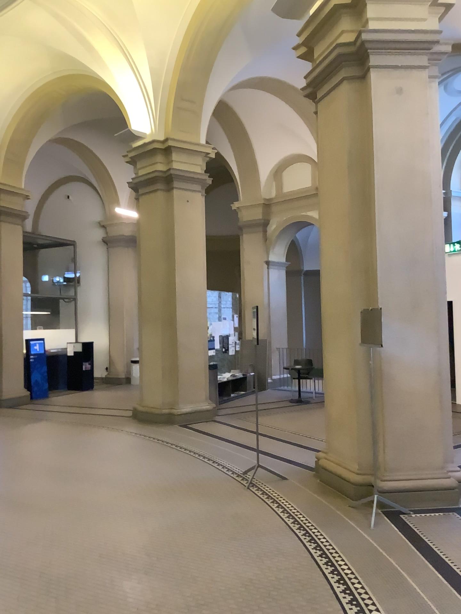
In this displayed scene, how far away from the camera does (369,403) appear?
4641 millimetres

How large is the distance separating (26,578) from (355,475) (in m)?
2.88

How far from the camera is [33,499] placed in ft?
15.4

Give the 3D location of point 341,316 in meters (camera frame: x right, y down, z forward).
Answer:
(1.08, 0.16, 4.93)

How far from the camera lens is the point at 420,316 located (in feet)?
15.1

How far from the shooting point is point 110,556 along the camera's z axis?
11.6 feet

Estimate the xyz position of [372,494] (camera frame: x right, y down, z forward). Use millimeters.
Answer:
(1241, 1688, 4449)

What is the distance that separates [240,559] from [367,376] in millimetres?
1973

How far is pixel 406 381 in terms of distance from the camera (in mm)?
4590

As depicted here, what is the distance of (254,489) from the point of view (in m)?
4.89

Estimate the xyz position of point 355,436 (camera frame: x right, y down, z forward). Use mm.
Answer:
(1184, 1283, 4812)

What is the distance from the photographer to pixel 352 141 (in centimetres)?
486

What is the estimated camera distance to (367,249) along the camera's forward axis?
15.4ft

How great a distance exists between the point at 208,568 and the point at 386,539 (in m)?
1.33

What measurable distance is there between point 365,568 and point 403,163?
11.1 ft

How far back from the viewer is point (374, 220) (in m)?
4.62
